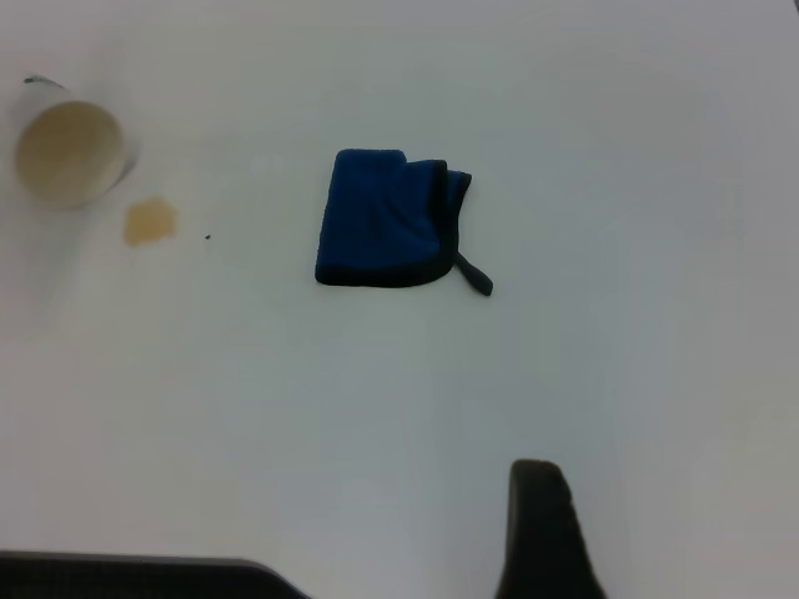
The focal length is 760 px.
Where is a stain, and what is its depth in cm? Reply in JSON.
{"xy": [151, 219], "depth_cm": 60.1}
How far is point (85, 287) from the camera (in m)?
0.567
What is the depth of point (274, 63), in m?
0.696
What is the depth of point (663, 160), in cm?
61.5
